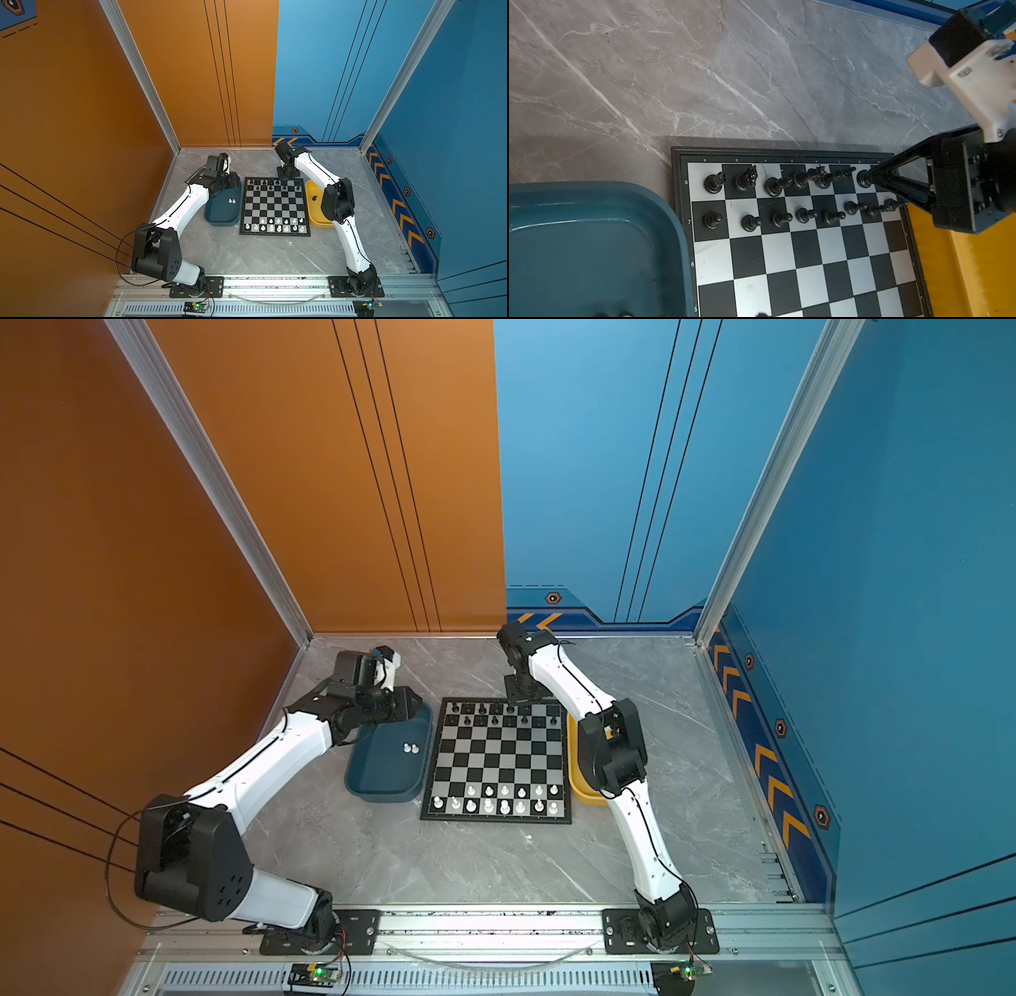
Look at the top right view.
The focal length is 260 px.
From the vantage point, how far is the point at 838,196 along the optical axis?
33.4 centimetres

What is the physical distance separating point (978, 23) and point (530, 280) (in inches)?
14.83

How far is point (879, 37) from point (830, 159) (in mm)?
288

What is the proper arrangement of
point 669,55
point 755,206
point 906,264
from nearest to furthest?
1. point 755,206
2. point 669,55
3. point 906,264

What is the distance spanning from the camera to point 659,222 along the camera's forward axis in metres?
0.20

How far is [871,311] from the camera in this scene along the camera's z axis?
308mm

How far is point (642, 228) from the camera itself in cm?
21.8

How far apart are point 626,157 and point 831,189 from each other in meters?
0.24

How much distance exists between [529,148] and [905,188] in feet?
1.14

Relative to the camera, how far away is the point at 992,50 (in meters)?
0.23

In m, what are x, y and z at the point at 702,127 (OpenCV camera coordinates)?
(-0.069, -0.032, 0.289)

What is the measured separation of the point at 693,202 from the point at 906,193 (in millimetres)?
204

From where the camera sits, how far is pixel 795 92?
0.38 metres

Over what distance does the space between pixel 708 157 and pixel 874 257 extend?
231 mm

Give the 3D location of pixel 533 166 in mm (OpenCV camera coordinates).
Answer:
(-197, 6, 192)

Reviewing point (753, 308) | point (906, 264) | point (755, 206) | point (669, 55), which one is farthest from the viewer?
point (906, 264)

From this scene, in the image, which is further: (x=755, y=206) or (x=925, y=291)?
(x=925, y=291)

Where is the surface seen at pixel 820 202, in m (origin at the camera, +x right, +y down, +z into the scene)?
(0.064, 0.049, 0.317)

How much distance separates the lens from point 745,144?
312 millimetres

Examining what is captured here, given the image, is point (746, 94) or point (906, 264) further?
point (906, 264)

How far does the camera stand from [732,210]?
256 millimetres

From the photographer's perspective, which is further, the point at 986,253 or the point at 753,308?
the point at 986,253

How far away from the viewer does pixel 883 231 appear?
14.00 inches
